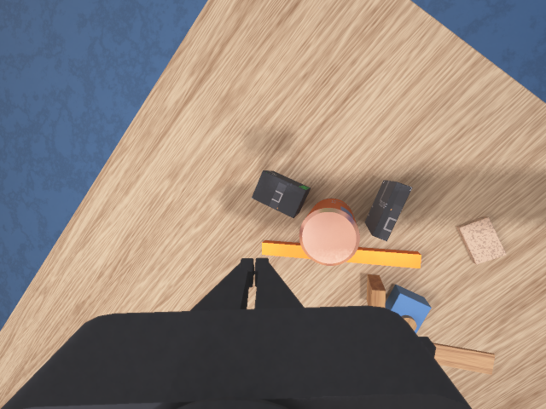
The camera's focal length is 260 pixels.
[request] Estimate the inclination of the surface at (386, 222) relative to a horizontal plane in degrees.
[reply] 0
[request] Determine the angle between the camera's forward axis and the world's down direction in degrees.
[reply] 16
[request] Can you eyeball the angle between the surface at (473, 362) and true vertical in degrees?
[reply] 90
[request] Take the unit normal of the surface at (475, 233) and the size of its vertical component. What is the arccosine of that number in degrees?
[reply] 0
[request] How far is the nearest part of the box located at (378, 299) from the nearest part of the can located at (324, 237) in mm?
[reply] 68
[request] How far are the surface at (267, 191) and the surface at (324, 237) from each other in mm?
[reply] 112
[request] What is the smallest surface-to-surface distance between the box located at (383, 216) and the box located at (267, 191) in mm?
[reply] 93
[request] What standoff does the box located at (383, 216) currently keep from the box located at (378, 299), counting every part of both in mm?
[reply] 75
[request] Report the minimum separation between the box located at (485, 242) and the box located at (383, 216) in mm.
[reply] 95
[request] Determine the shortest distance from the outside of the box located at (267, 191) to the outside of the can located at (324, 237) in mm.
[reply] 15
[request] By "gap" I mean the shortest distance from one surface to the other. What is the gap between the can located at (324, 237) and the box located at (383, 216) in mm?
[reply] 16
